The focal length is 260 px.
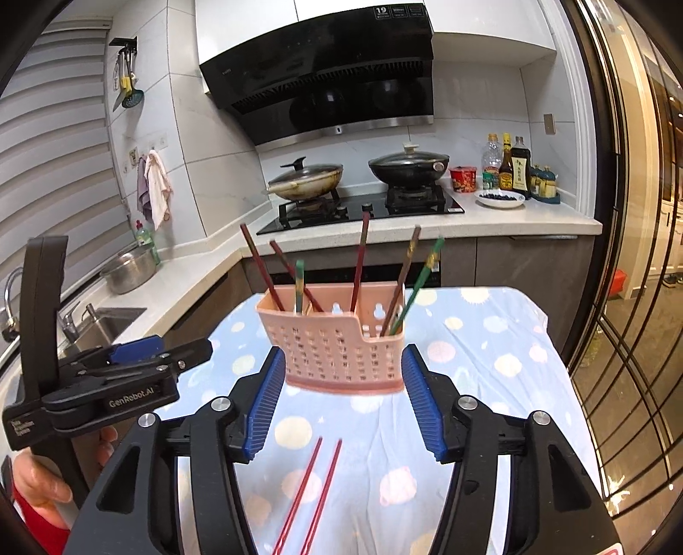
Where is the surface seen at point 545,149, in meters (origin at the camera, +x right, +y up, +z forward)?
(0.934, 0.635, 0.829)

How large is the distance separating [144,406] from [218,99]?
1195 millimetres

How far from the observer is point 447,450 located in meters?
0.062

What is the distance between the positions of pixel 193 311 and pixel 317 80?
95.6cm

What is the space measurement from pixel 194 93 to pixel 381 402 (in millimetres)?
1201

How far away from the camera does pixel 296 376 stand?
376 mm

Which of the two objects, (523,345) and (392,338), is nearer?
(392,338)

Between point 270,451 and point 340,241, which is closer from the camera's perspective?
point 270,451

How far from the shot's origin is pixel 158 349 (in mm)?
201

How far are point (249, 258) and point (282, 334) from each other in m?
0.648

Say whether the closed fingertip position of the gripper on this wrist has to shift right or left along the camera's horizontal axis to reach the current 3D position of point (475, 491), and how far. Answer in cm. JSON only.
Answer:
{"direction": "right", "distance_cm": 3.1}

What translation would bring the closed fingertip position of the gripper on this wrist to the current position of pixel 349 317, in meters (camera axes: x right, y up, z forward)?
(0.006, 0.003, 0.159)

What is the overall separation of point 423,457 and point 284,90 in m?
1.222

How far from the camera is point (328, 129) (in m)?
1.083

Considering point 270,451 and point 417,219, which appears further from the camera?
point 417,219

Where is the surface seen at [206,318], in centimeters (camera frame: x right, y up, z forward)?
(-40.7, -9.4, 71.3)

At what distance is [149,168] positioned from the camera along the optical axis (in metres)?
0.730

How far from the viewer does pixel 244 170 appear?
3.745 feet

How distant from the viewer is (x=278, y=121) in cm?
104.0

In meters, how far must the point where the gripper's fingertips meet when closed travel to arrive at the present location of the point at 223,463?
0.083

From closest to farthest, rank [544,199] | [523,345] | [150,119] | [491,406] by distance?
1. [491,406]
2. [523,345]
3. [150,119]
4. [544,199]

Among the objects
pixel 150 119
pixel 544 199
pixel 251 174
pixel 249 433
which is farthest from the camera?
pixel 251 174

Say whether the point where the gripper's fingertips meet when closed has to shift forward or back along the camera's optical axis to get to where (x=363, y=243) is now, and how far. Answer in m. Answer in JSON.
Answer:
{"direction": "forward", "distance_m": 0.196}

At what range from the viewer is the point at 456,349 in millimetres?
392

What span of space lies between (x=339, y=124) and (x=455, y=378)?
1.148 m

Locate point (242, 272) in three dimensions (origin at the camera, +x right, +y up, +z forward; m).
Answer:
(-0.367, 0.053, 0.918)

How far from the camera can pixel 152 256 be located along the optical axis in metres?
0.833
